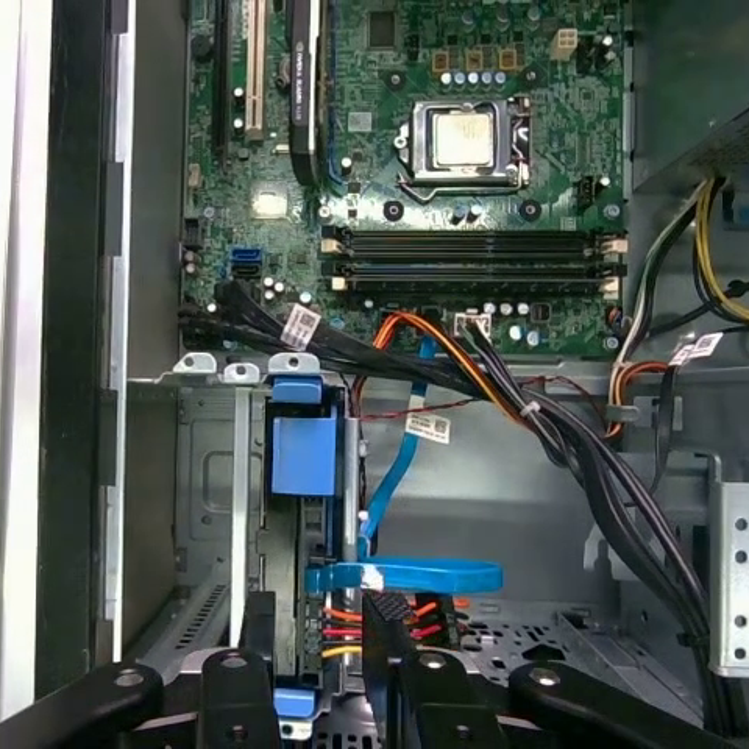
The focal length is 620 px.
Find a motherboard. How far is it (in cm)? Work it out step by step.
Position in the image: (395, 155)
Endpoints: (185, 172), (624, 180)
Span in the image = sqrt((624 - 185)**2 + (180 - 172)**2) = 439 px
Physical span ~ 24.8 cm
Depth = focal length * physical span / span in the image = 620 * 24.8 / 439 = 35.0 cm
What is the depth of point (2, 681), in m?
0.389
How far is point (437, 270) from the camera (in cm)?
33.8
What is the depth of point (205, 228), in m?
0.361
